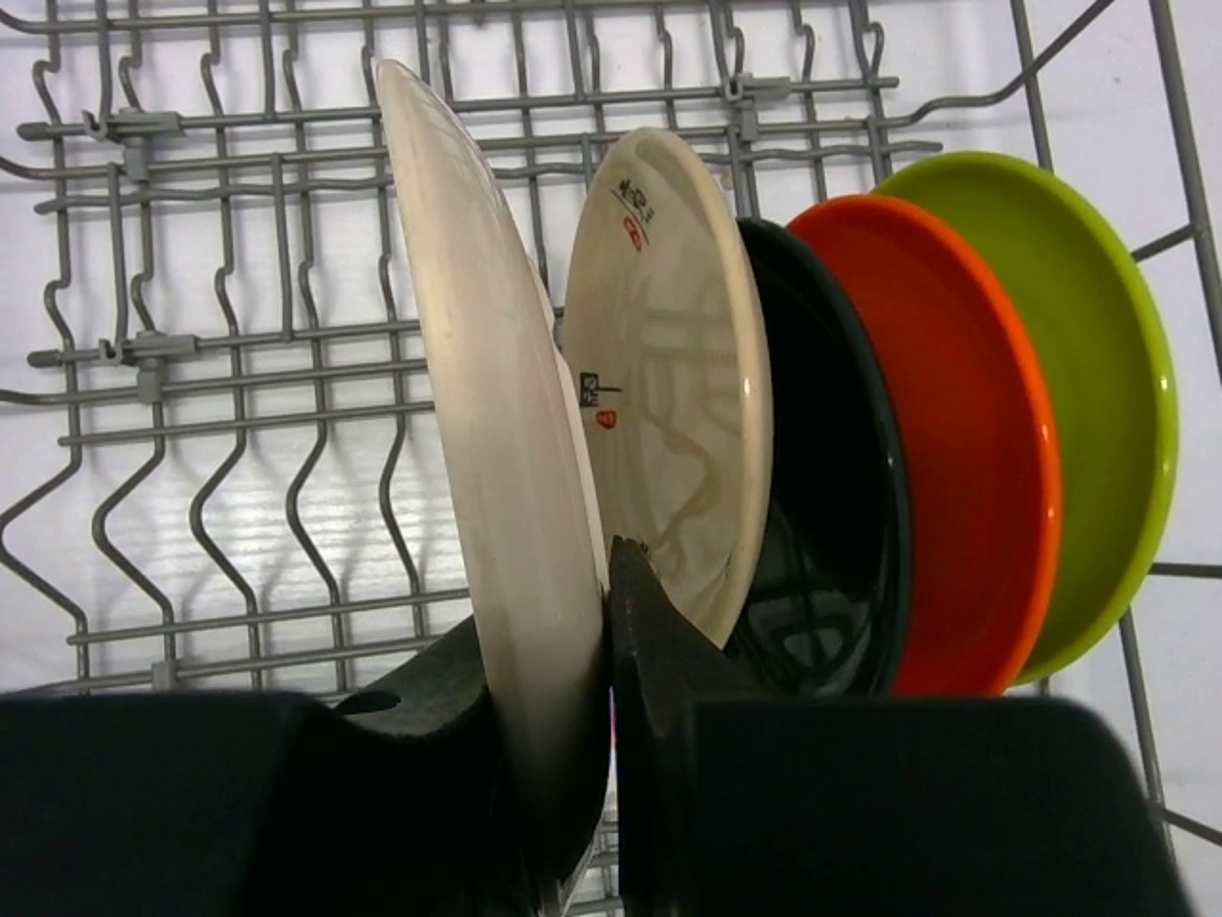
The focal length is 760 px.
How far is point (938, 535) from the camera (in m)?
0.18
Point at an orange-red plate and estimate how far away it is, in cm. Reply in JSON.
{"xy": [948, 335], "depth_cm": 17.3}
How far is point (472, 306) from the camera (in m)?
0.08
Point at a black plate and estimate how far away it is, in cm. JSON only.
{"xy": [821, 629], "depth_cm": 17.2}
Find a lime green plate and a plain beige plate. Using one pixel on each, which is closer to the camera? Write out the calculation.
Lime green plate: at (1072, 277), depth: about 16.9 cm
Plain beige plate: at (676, 469), depth: about 20.6 cm
Compare the depths: 16.9 < 20.6
Answer: lime green plate
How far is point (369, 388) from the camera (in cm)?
27.9
